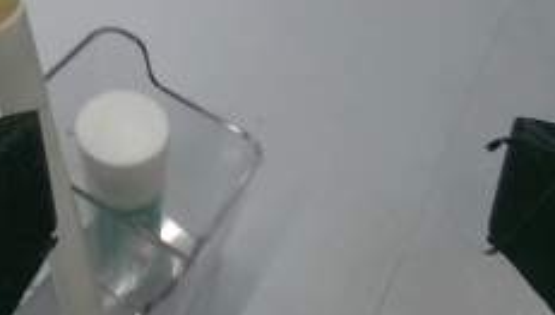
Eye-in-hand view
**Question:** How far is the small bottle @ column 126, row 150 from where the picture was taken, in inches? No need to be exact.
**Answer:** 6 in

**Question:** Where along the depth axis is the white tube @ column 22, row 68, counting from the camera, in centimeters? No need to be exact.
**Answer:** 11 cm

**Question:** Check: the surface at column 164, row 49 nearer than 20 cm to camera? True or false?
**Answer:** false

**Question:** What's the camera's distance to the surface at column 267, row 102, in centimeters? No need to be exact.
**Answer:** 29 cm

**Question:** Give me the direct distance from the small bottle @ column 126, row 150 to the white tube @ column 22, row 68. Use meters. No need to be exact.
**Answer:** 0.04 m

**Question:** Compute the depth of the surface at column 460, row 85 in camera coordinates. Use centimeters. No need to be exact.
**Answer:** 33 cm

